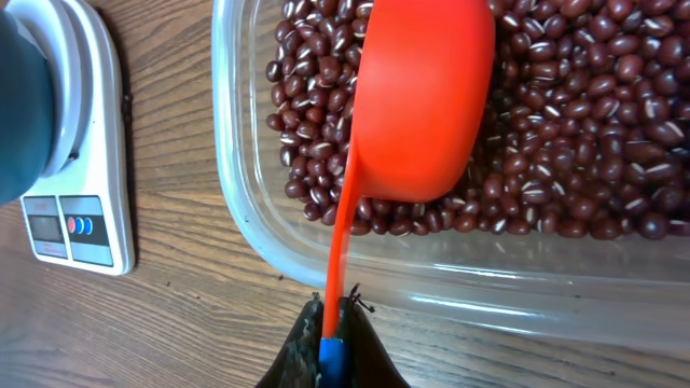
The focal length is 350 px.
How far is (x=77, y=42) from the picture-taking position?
240 millimetres

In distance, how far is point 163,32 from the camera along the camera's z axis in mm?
242

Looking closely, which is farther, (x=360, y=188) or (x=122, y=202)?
(x=122, y=202)

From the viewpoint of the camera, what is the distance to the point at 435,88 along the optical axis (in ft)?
0.278

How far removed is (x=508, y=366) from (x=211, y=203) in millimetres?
184

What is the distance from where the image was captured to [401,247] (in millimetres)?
159

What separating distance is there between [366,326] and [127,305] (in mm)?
278

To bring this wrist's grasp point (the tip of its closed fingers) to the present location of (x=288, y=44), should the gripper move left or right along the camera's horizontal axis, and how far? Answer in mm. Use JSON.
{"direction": "left", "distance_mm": 17}

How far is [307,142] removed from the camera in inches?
4.50

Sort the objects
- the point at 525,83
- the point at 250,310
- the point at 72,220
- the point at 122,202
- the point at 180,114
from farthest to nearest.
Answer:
1. the point at 72,220
2. the point at 122,202
3. the point at 180,114
4. the point at 250,310
5. the point at 525,83

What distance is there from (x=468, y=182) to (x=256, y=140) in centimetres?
7.0

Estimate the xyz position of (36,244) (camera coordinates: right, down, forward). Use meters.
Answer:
(-0.287, 0.049, 0.325)

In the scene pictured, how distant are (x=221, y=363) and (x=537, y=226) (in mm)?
209

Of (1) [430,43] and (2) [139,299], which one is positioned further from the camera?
(2) [139,299]

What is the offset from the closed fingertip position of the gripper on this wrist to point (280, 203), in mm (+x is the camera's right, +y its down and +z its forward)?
(-20, -31, 20)

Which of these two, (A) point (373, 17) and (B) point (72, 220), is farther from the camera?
(B) point (72, 220)

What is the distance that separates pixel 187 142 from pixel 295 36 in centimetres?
15.2

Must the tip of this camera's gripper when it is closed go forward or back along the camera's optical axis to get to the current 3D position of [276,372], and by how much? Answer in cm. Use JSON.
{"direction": "back", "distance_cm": 3.6}

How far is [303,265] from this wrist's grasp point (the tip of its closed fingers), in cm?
1.8

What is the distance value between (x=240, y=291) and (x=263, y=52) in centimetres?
15.1

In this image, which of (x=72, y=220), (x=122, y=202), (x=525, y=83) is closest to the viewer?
(x=525, y=83)

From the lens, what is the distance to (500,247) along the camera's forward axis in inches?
5.29

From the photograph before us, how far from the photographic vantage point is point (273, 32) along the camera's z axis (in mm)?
116

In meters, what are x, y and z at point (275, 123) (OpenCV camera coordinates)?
(-0.022, -0.022, 0.114)

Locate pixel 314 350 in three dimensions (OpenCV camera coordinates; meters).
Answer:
(-0.005, 0.030, 0.066)

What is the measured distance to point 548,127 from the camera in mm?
103

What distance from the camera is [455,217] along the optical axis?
0.381 feet
